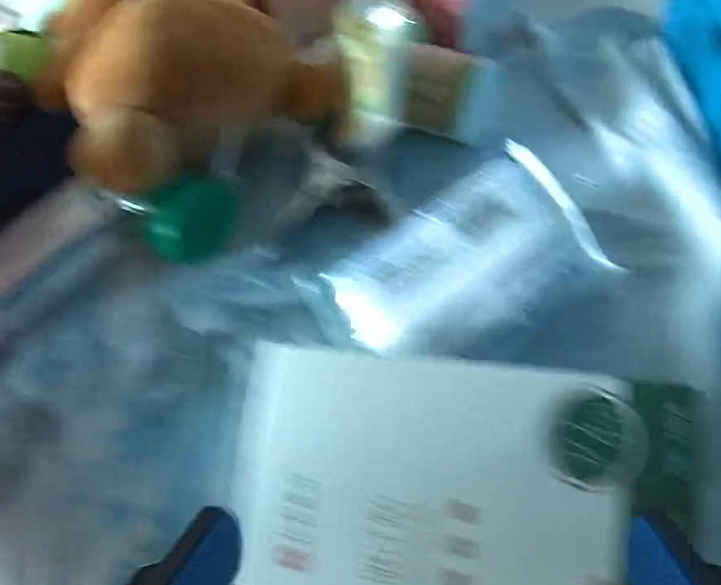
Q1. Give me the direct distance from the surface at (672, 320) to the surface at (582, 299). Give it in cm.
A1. 4.6

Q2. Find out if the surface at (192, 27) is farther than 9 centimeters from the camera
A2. Yes.

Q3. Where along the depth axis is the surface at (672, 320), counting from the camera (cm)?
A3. 19.8

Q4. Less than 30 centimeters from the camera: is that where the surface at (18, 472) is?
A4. Yes.

